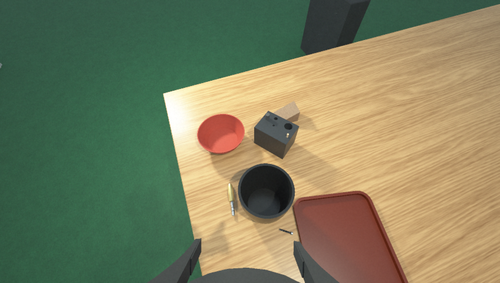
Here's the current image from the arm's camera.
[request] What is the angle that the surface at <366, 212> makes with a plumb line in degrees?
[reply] 90°.
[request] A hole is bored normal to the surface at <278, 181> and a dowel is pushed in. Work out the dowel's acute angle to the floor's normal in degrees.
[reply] 84°.
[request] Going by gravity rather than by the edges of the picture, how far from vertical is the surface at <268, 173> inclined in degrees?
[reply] 3°.
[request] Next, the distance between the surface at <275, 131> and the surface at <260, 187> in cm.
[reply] 13 cm.
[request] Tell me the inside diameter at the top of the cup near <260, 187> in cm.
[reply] 9 cm.
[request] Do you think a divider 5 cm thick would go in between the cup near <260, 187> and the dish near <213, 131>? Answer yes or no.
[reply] Yes.
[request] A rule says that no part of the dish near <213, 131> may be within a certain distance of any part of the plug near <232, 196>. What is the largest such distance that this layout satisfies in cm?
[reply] 7 cm.
